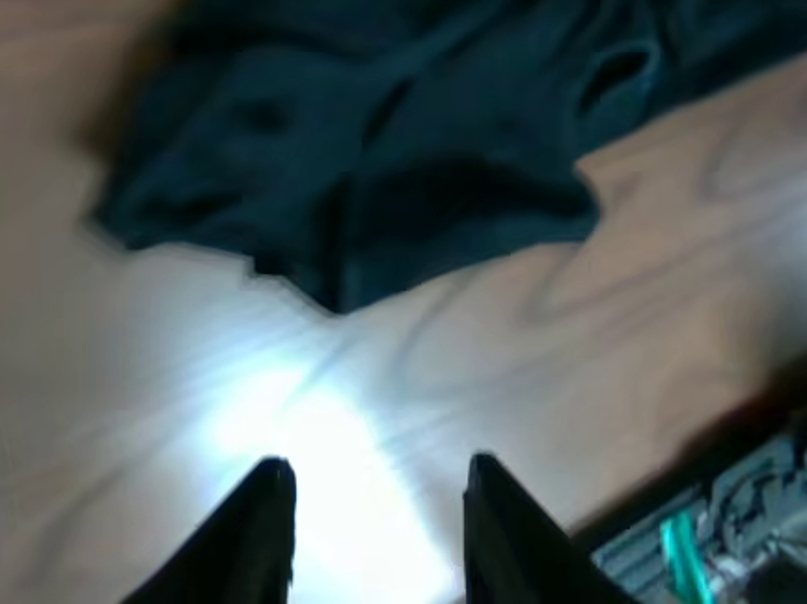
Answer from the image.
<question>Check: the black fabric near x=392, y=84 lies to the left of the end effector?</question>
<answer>Nope</answer>
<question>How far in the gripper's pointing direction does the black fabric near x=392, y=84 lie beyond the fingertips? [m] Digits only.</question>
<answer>0.248</answer>
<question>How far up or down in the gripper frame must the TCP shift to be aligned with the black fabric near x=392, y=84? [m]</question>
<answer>0.021 up</answer>
